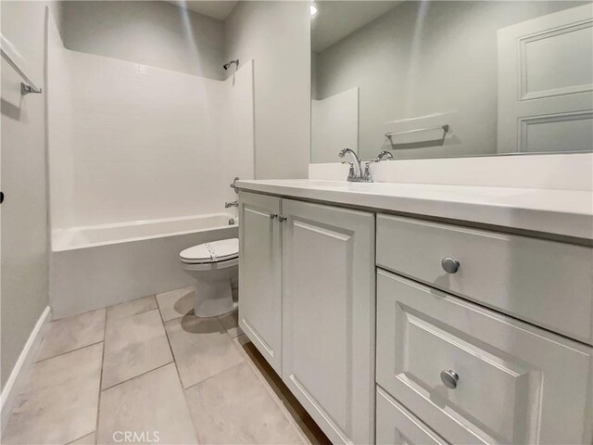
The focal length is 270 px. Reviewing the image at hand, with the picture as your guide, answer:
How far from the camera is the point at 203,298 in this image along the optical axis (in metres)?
1.79

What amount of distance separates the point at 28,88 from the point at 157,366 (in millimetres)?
1524

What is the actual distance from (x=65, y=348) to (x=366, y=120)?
2.05 metres

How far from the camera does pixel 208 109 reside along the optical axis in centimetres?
292

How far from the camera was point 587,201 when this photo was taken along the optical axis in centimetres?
49

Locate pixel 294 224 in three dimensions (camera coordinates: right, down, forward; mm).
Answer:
(-8, 8, 962)

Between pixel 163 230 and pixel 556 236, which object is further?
pixel 163 230

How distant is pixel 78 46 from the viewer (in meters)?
2.24

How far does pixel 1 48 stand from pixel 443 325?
170 centimetres

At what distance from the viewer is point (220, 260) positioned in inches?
65.5

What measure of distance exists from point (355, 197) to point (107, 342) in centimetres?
163

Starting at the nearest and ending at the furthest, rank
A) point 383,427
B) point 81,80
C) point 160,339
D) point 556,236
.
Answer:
point 556,236 → point 383,427 → point 160,339 → point 81,80

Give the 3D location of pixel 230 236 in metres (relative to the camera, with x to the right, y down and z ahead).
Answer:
(-0.61, 0.13, 2.45)

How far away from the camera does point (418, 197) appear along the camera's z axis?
0.56 meters

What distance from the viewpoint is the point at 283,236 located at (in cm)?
103

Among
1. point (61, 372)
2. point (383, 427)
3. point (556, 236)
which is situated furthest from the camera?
point (61, 372)

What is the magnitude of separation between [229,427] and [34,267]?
4.44ft

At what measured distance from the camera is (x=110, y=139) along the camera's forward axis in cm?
242

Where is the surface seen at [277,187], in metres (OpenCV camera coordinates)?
(-0.07, -0.14, 1.04)

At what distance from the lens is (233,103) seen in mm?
2717

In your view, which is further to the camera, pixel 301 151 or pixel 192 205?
pixel 192 205

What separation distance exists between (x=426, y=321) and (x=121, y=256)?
208cm

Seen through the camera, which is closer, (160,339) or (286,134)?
(160,339)
